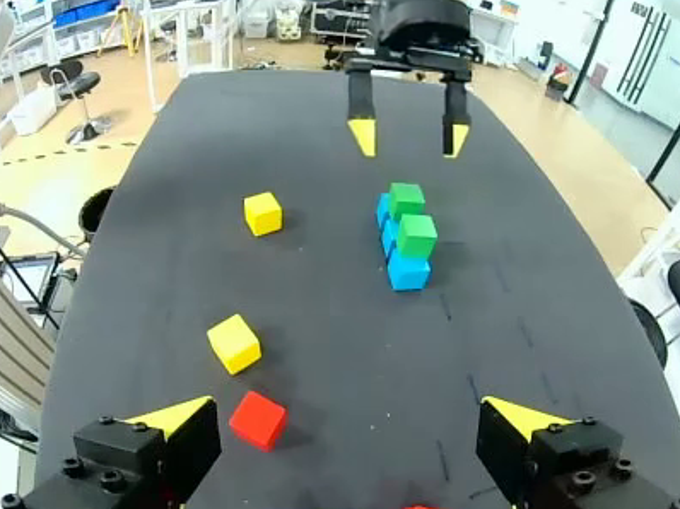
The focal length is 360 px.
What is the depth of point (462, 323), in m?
0.34
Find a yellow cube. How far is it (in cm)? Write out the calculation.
Position in the image: (234, 340)
Edge pixels: (222, 323), (247, 364)
Span in pixels = sqrt((247 - 222)**2 + (364 - 323)**2) = 48 px
True span ~ 3.7 cm
Depth = focal length * true span / span in pixels = 360 * 3.7 / 48 = 27.8 cm
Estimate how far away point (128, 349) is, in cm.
26.4
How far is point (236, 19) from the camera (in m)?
2.66
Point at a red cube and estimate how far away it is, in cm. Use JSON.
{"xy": [257, 421], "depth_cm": 22.3}
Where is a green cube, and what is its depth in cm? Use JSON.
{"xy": [416, 238], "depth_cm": 32.3}
